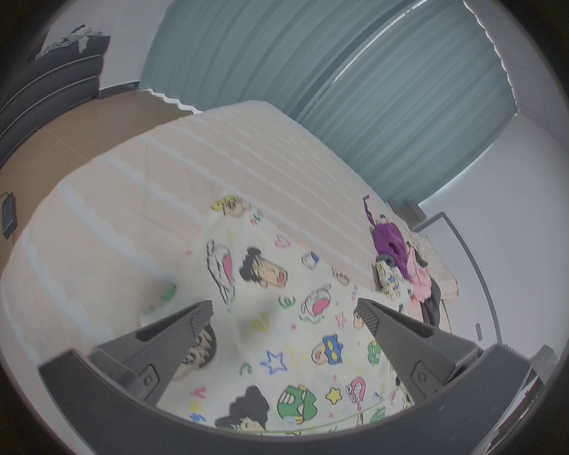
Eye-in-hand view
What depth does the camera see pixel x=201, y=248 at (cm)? 15.1
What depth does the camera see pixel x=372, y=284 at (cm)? 31.6
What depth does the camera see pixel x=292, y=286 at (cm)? 18.2
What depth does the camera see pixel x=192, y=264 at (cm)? 13.5
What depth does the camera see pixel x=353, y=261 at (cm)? 31.6
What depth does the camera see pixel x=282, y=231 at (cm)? 23.7
